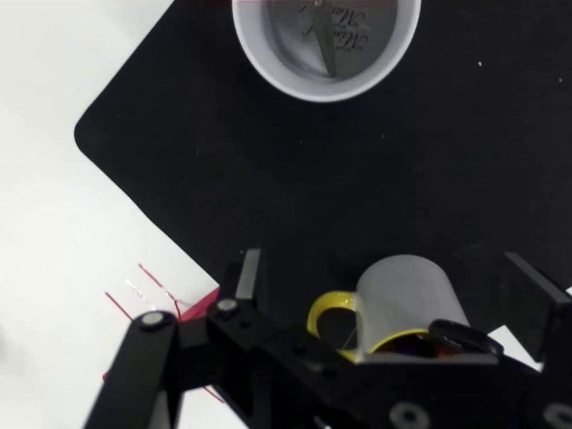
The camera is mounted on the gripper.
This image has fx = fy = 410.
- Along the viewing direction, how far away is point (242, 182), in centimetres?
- 33.5 centimetres
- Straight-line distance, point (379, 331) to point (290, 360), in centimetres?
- 19.4 centimetres
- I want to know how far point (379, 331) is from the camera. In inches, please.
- 10.5 inches
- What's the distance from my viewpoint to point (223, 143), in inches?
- 12.8 inches
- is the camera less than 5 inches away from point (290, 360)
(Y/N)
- Y
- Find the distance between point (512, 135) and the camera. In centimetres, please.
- 29.2 centimetres
